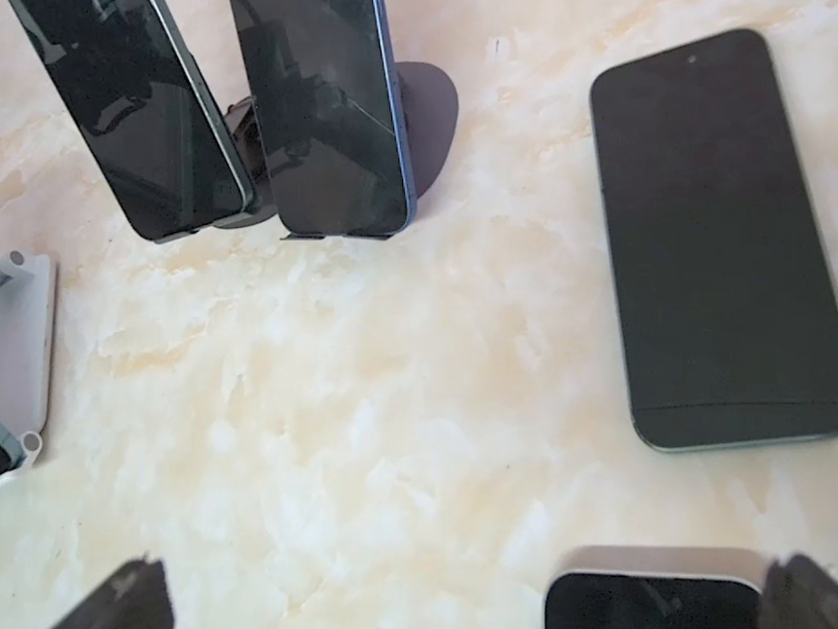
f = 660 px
In this picture, the white folding stand seen at [14, 283] is positioned, with respect to the dark phone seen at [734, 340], to the left.
toward the dark phone, the camera-relative depth direction for the white folding stand seen at [14, 283]: closer
